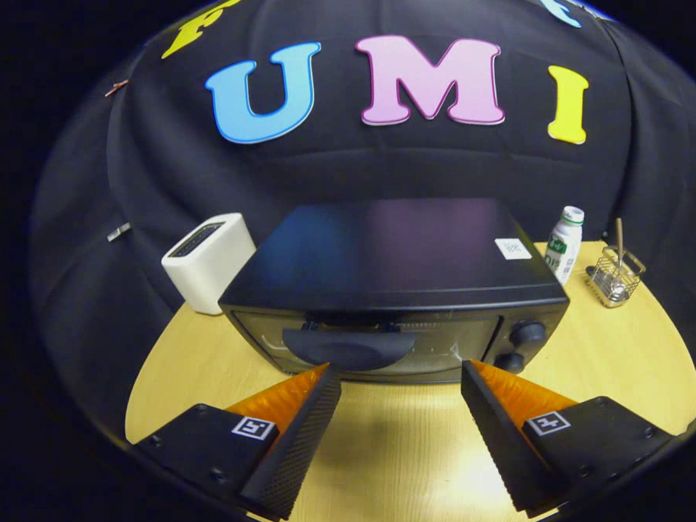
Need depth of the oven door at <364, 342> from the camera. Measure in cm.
Estimated at 17 centimetres.
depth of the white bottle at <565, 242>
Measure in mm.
Roughly 293 millimetres from the viewpoint.
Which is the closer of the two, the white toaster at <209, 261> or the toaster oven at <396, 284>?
It looks like the toaster oven is nearer.
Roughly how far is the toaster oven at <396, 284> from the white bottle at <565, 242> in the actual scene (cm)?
It's about 32 centimetres.
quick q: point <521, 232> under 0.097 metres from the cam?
No.
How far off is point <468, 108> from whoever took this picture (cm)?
47 centimetres, roughly.
